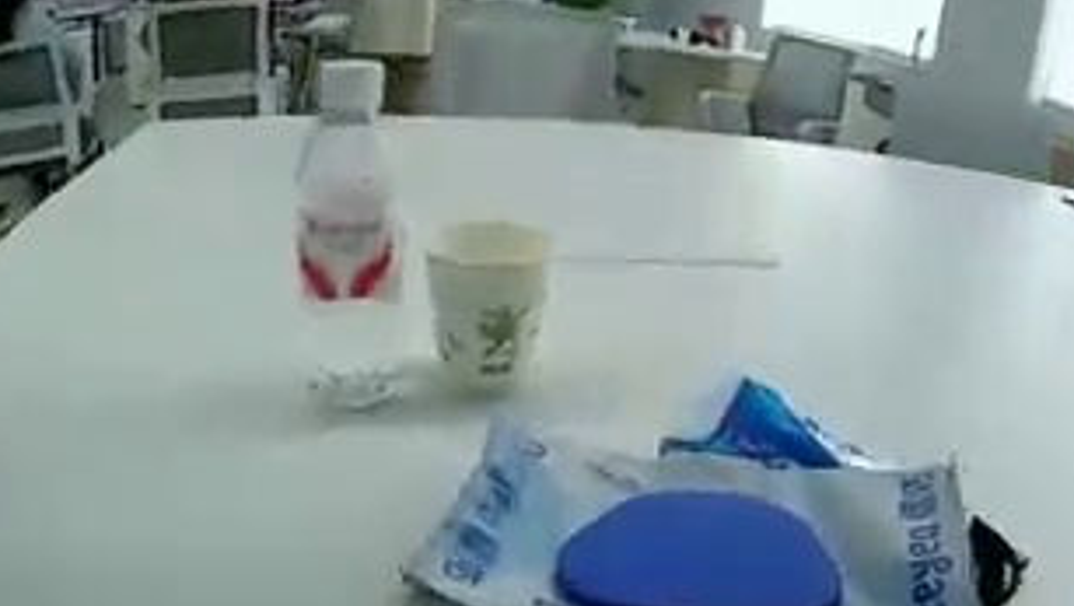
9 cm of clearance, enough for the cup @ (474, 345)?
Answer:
Yes.
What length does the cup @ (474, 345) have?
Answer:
9.6 cm.
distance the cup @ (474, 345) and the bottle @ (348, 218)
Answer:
9.9 cm.
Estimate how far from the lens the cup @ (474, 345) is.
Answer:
39.1 cm.
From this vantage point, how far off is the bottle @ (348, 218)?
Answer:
33.2 cm.
